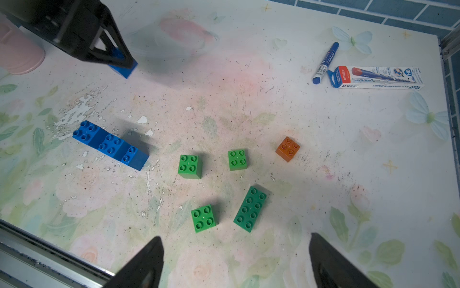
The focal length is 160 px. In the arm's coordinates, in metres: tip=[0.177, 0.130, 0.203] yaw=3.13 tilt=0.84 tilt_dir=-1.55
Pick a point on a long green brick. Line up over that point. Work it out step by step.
Long green brick: at (248, 213)
Where the gripper would land: (236, 225)
Gap right in the picture ~ 0.019 m
Gap up in the picture ~ 0.018 m
Picture right, in the arm's axes = (cos(yaw), sin(yaw)) = (cos(3.13), sin(3.13)) = (-1.000, 0.012)
Picture up, in the arm's axes = (-sin(yaw), cos(yaw)) = (-0.012, -1.000)
Move = gap right * picture right + gap up * picture up = 0.019 * (-1.000, 0.012) + 0.018 * (-0.012, -1.000) = (-0.019, -0.018) m
Target = tip + move = (0.177, 0.130) + (-0.019, -0.018) = (0.158, 0.112) m
Distance to move = sqrt((-0.019)**2 + (-0.018)**2) = 0.026 m
Lined up to begin with (within 0.02 m)? 0.026 >= 0.02, so no
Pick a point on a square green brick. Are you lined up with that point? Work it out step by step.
Square green brick: at (202, 214)
Where the gripper would land: (236, 225)
Gap right in the picture ~ -0.053 m
Gap up in the picture ~ 0.015 m
Picture right, in the arm's axes = (cos(yaw), sin(yaw)) = (cos(3.13), sin(3.13)) = (-1.000, 0.012)
Picture up, in the arm's axes = (-sin(yaw), cos(yaw)) = (-0.012, -1.000)
Move = gap right * picture right + gap up * picture up = -0.053 * (-1.000, 0.012) + 0.015 * (-0.012, -1.000) = (0.053, -0.016) m
Target = tip + move = (0.177, 0.130) + (0.053, -0.016) = (0.230, 0.114) m
Distance to move = sqrt(0.053**2 + (-0.016)**2) = 0.055 m
Lined up (within 0.02 m)? 0.055 >= 0.02, so no
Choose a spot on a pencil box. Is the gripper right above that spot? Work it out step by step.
Pencil box: at (348, 76)
Where the gripper would land: (236, 225)
Gap right in the picture ~ 0.246 m
Gap up in the picture ~ 0.284 m
Picture right, in the arm's axes = (cos(yaw), sin(yaw)) = (cos(3.13), sin(3.13)) = (-1.000, 0.012)
Picture up, in the arm's axes = (-sin(yaw), cos(yaw)) = (-0.012, -1.000)
Move = gap right * picture right + gap up * picture up = 0.246 * (-1.000, 0.012) + 0.284 * (-0.012, -1.000) = (-0.249, -0.281) m
Target = tip + move = (0.177, 0.130) + (-0.249, -0.281) = (-0.072, -0.151) m
Distance to move = sqrt((-0.249)**2 + (-0.281)**2) = 0.375 m
Lined up (within 0.02 m)? 0.375 >= 0.02, so no
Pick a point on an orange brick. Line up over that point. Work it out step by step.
Orange brick: at (288, 148)
Where the gripper would land: (236, 225)
Gap right in the picture ~ 0.096 m
Gap up in the picture ~ 0.124 m
Picture right, in the arm's axes = (cos(yaw), sin(yaw)) = (cos(3.13), sin(3.13)) = (-1.000, 0.012)
Picture up, in the arm's axes = (-sin(yaw), cos(yaw)) = (-0.012, -1.000)
Move = gap right * picture right + gap up * picture up = 0.096 * (-1.000, 0.012) + 0.124 * (-0.012, -1.000) = (-0.097, -0.123) m
Target = tip + move = (0.177, 0.130) + (-0.097, -0.123) = (0.080, 0.007) m
Distance to move = sqrt((-0.097)**2 + (-0.123)**2) = 0.157 m
Lined up to begin with (within 0.02 m)? 0.157 >= 0.02, so no
